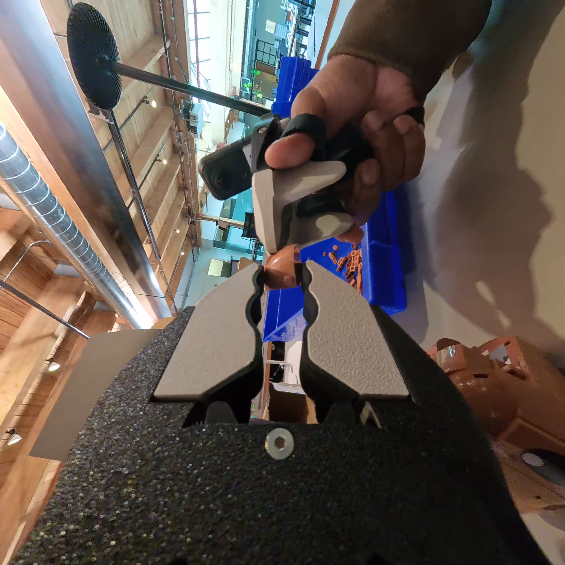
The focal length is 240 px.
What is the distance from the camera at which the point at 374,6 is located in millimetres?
162

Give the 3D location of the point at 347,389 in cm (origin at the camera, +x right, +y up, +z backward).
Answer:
(1.8, -2.9, -6.4)

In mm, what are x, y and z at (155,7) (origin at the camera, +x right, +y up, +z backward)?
(-2296, 4967, -4286)

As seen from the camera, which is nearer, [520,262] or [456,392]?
[456,392]

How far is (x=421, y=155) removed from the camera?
0.175 metres

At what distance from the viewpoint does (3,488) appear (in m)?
3.016

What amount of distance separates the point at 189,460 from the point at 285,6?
260.79 inches

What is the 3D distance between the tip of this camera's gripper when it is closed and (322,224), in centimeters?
5.4

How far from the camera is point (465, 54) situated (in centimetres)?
21.8

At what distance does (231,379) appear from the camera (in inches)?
2.63

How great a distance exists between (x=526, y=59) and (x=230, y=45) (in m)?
6.783

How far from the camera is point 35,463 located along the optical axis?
319.9 cm

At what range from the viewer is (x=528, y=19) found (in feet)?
0.548

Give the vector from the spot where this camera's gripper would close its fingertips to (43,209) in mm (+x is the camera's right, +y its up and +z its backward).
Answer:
(-1968, 597, -1813)

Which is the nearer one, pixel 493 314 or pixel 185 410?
pixel 185 410

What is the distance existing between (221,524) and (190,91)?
1740 mm

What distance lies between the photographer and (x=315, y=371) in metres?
0.070

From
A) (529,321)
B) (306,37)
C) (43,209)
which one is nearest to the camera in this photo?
(529,321)

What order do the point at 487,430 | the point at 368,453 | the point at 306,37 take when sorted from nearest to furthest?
the point at 368,453 < the point at 487,430 < the point at 306,37

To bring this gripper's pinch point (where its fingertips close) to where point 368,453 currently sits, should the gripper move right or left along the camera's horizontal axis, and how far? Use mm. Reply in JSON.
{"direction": "right", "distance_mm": 18}

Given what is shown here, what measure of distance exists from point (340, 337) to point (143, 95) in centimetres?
634.5

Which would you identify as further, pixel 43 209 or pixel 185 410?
pixel 43 209

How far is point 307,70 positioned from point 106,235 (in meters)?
3.287

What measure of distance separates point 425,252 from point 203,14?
6842mm

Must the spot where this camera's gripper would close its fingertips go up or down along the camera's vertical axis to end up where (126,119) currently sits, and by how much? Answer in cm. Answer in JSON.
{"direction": "up", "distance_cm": 284.2}

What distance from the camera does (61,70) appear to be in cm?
162.5

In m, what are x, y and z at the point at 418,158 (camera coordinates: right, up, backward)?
(0.101, 0.092, -0.176)
